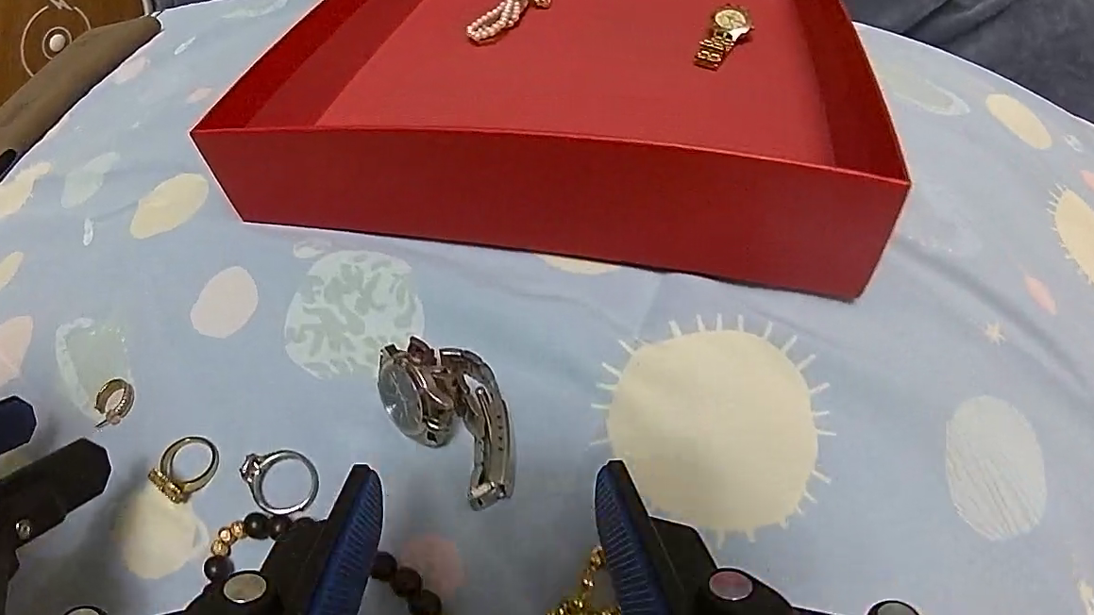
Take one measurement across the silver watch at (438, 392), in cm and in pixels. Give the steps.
Actual size ≈ 4.7 cm
Endpoints: (396, 346), (513, 473)
Size in the image = √((513 − 396)² + (473 − 346)²) = 173 px
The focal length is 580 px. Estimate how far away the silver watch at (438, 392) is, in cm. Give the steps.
Distance from the camera = focal length × actual size / size in the image = 580 × 4.7 / 173 = 15.8 cm
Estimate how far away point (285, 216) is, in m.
0.217
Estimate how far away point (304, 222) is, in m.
0.216
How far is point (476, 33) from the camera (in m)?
0.278
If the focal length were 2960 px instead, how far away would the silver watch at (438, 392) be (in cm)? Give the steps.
Distance from the camera = focal length × actual size / size in the image = 2960 × 4.7 / 173 = 80.4 cm
